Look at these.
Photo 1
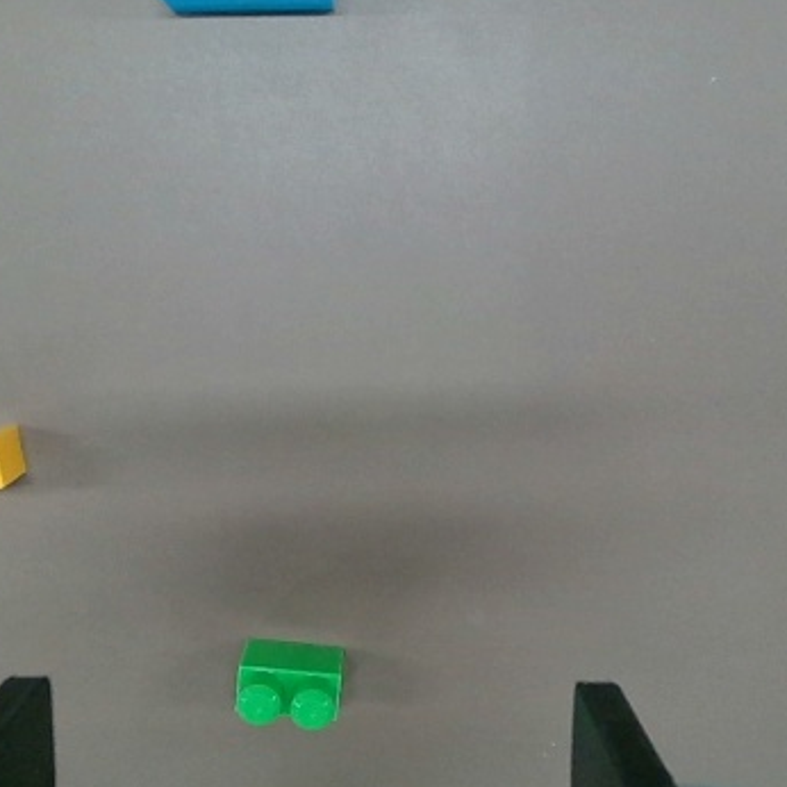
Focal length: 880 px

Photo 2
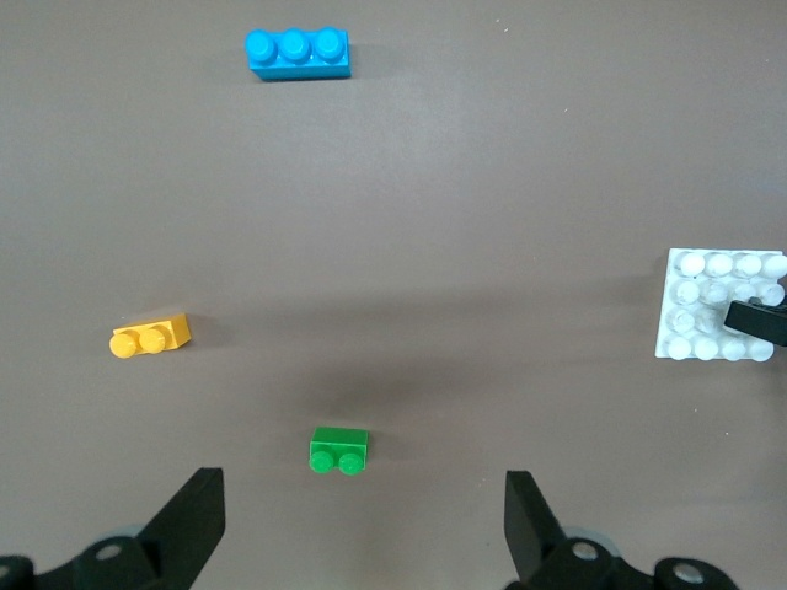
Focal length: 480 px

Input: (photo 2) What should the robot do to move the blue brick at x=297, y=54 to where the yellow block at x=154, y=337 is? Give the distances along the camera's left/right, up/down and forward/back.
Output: Left: 15.6cm; down: 26.4cm; forward: 4.9cm.
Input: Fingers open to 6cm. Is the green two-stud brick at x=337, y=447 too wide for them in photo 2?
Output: No.
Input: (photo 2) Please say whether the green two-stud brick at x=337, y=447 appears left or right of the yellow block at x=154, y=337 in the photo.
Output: Right.
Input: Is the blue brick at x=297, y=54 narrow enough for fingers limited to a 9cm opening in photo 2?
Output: Yes.
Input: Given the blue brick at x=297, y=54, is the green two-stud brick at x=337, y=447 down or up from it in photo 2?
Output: Down.
